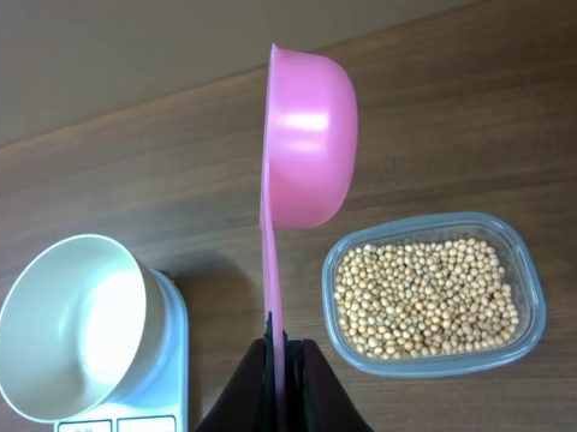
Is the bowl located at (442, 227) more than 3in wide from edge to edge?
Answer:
yes
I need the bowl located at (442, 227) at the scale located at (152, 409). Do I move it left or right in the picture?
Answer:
left
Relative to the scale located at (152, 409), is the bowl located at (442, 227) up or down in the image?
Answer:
up
